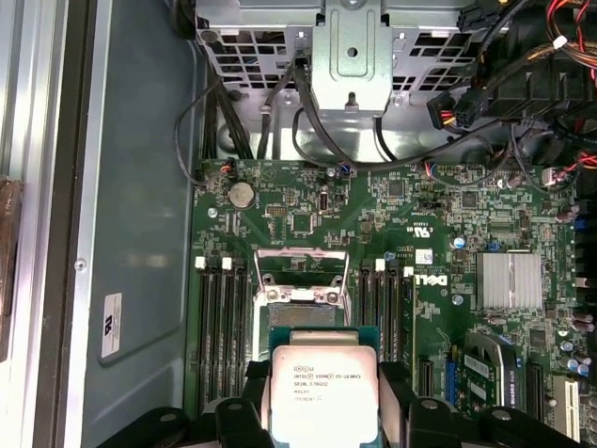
**Question:** Quick sanity check: the surface at 171,104 more than 50 centimeters out from the camera? Return a boolean.
**Answer:** False

**Question:** Depth of the silver drive cage @ 348,46 from the viewer in centimeters?
**Answer:** 22.4

**Question:** How much distance separates the camera from the cpu cover @ 301,258 in centimeters?
**Answer:** 29.4

**Question:** From this vantage point, how far off is the finned heatsink @ 509,280 in centimeters?
**Answer:** 27.7

**Question:** For the log: distance between the silver drive cage @ 348,46 and the cpu cover @ 301,258 in centimeters?
**Answer:** 15.4

**Question:** Find the depth of the surface at 298,156. Use centimeters.
**Answer:** 31.7

**Question:** In this picture, how far from the camera is the surface at 203,236 in centimeters?
**Answer:** 29.9

